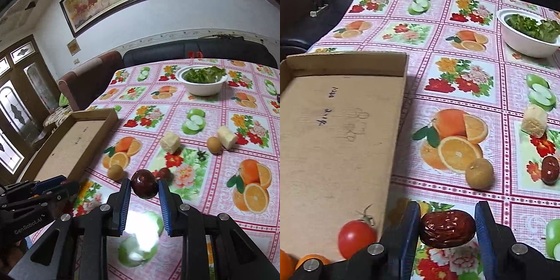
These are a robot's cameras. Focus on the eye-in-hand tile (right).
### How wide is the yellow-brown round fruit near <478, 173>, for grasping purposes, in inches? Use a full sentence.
The width of the yellow-brown round fruit near <478, 173> is 1.1 in.

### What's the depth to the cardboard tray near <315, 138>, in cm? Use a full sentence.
From the viewpoint of this photo, the cardboard tray near <315, 138> is 21.3 cm away.

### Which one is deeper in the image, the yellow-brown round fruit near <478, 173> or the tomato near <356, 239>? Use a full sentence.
Of the tomato near <356, 239> and the yellow-brown round fruit near <478, 173>, the one farther from the camera is the yellow-brown round fruit.

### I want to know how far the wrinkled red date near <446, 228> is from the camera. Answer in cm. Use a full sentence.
Relative to the camera, the wrinkled red date near <446, 228> sits at a depth of 12.0 cm.

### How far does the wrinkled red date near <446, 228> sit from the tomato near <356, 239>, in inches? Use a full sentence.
Taking depth into account, the tomato near <356, 239> and the wrinkled red date near <446, 228> are 2.6 in apart.

